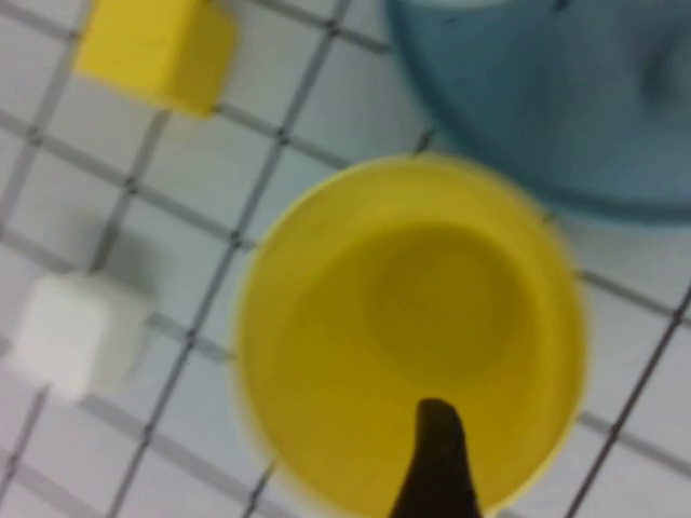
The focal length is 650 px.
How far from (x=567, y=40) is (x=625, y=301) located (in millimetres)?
85

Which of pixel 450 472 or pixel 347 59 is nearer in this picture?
pixel 450 472

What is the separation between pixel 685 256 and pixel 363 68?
12.0 centimetres

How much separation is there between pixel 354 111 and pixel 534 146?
6.1 cm

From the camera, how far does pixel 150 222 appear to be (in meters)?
0.249

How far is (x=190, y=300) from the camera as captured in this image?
24.5 cm

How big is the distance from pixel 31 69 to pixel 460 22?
16.7 centimetres

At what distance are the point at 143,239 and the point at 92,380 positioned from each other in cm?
5.6

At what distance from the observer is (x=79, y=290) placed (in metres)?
0.242

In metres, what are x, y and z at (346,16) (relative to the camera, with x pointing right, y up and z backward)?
(0.003, 0.087, -0.228)

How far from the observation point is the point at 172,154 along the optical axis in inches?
9.70

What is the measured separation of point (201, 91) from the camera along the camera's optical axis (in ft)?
0.762

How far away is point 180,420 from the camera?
247mm

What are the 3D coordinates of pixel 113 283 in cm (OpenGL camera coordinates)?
(-8.4, -0.6, -24.8)

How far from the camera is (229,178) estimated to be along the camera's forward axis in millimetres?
240

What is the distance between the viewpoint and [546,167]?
0.697 ft

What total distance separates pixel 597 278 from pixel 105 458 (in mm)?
192

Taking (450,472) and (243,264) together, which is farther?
(243,264)

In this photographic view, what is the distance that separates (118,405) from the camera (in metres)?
0.253

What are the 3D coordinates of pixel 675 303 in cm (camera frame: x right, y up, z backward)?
(10.4, -1.2, -20.3)
